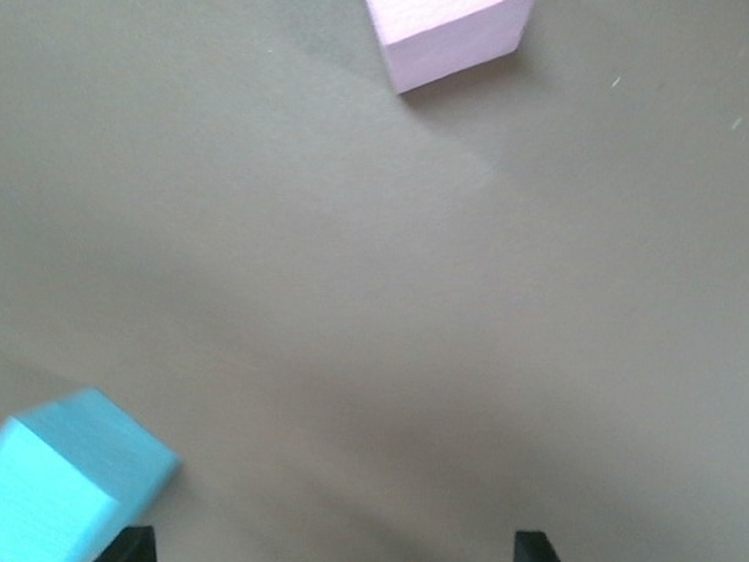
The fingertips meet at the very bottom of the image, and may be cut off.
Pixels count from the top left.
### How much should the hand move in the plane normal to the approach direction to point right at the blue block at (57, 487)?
Left: 12.9 cm; down: 2.3 cm.

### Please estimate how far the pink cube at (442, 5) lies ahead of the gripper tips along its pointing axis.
8.5 cm.

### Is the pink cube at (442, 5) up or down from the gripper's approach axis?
Up.

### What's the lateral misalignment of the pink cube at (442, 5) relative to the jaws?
Right: 3.5 cm.

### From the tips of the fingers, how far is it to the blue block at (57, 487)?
16.3 cm.

